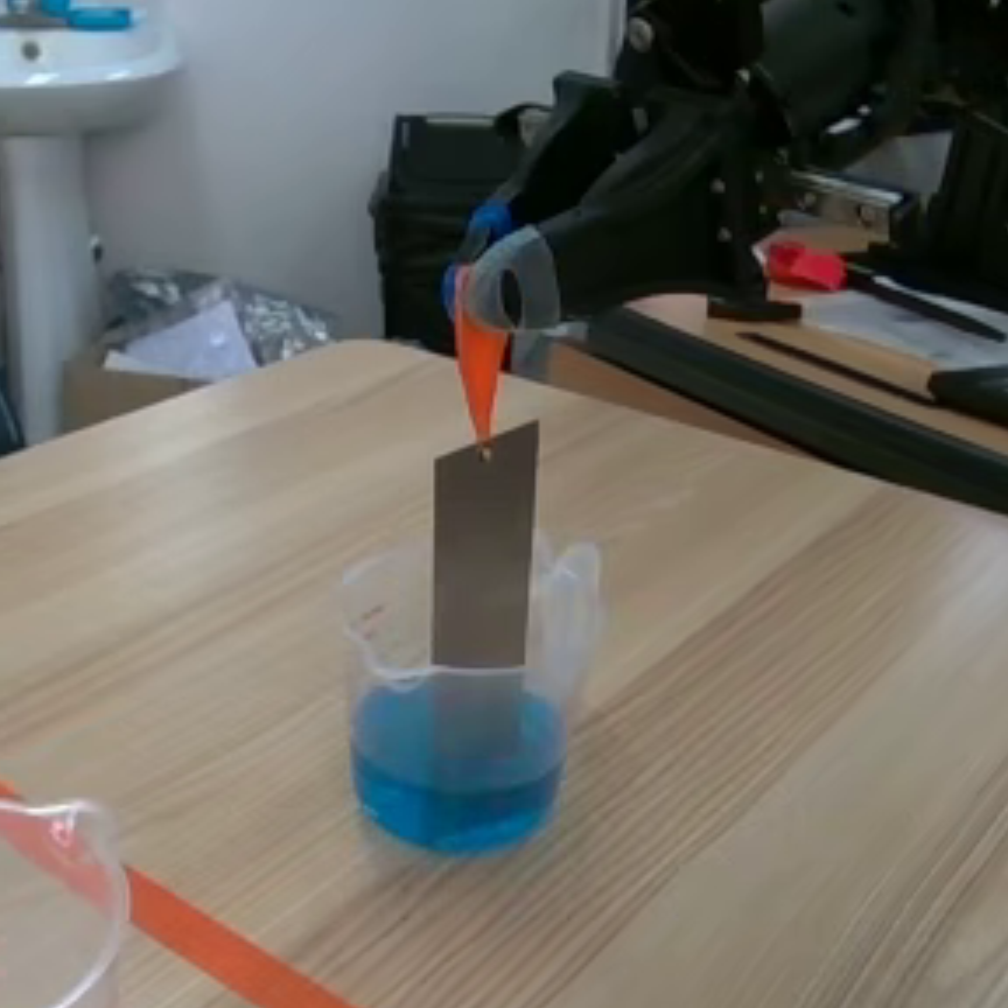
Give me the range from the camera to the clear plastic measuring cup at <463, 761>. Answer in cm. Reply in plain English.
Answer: The depth is 46.1 cm.
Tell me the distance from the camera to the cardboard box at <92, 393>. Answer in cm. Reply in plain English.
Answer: It's roughly 235.3 cm from the lens.
